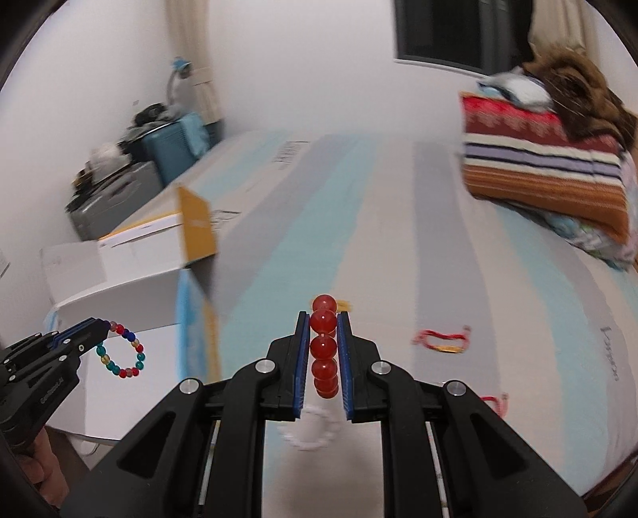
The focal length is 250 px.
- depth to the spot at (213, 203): 0.725 m
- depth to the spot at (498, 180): 0.613 m
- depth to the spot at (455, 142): 0.973 m
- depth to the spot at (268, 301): 0.413 m
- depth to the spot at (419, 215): 0.620 m
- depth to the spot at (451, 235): 0.549 m
